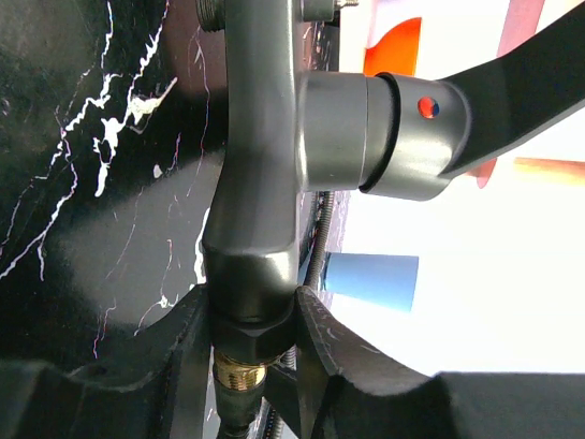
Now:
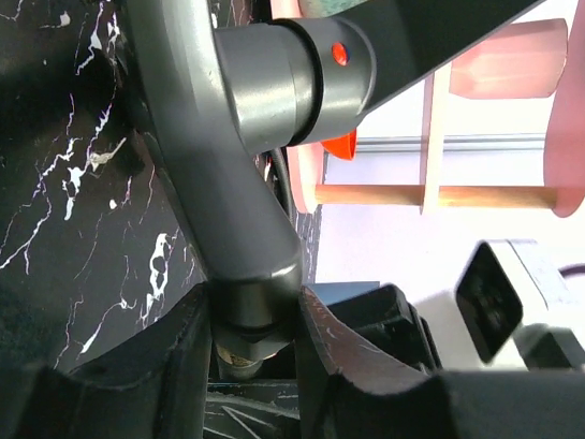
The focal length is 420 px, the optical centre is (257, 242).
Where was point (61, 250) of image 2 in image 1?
[90, 240]
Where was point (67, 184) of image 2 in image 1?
[99, 143]
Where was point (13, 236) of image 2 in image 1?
[21, 226]
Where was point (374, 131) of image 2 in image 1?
hidden
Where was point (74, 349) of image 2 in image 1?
hidden
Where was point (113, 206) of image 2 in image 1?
[157, 174]
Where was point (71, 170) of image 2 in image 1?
[106, 122]
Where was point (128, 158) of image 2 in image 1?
[178, 107]
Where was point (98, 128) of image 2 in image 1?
[143, 60]
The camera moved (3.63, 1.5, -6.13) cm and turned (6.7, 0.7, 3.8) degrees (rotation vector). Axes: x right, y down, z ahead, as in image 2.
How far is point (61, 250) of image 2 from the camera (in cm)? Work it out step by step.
In image 1: (90, 240)
Lens distortion: small
Without the rotation = (90, 240) rotated by (-6.7, -0.7, -3.8) degrees = (85, 301)
Parallax in y = 301 - 250 = 51 px
Pixels from centre = 301 - 242 = 59 px
Depth = (focal length * move down - pixels from centre * move ahead) / parallax = (420 * 1.5 - 59 * (-6.13)) / 51 = (630 - (-361.67)) / 51 = 991.67 / 51 = 19.4 cm
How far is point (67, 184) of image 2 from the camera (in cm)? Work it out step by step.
In image 1: (99, 143)
Lens distortion: small
Without the rotation = (99, 143) rotated by (-6.7, -0.7, -3.8) degrees = (92, 204)
Parallax in x = 92 - 67 = 25 px
Pixels from centre = 92 - 257 = -165 px
Depth = (focal length * move right - pixels from centre * move ahead) / parallax = (420 * 3.63 - (-165) * (-6.13)) / 25 = (1524.6 - 1011.45) / 25 = 513.15 / 25 = 20.5 cm
